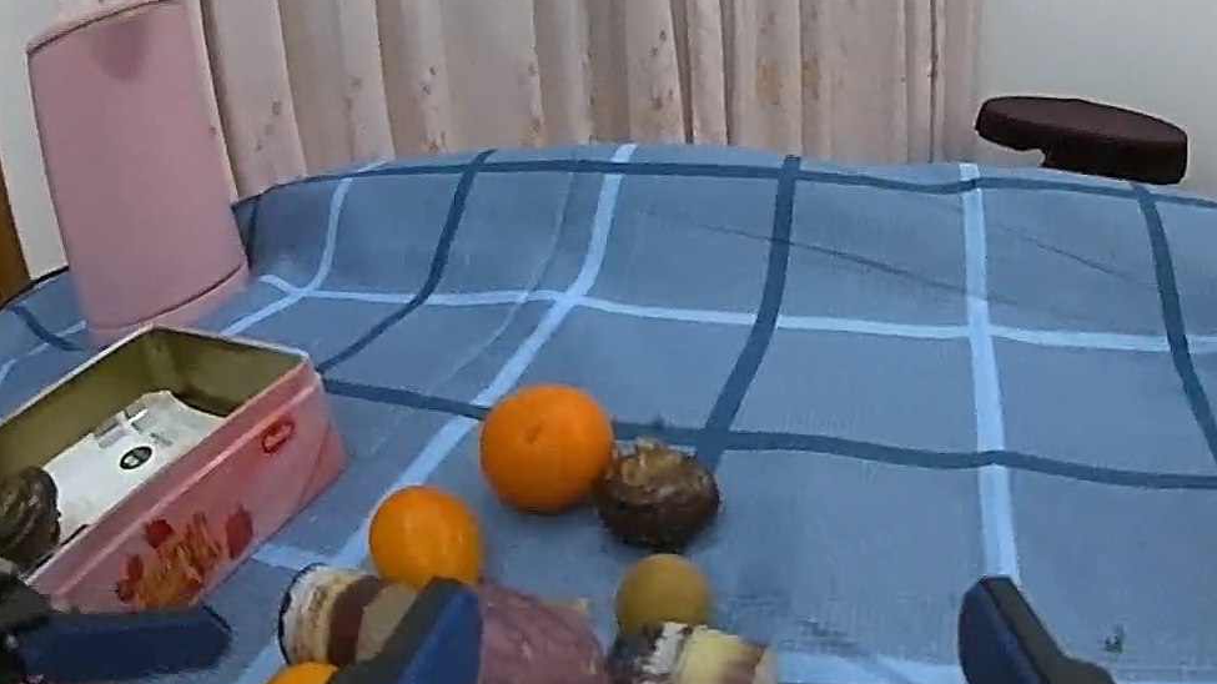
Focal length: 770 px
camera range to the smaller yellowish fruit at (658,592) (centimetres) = 19.5
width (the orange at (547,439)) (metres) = 0.045
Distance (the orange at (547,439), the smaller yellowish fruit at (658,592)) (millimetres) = 73
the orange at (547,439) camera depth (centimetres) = 24.4
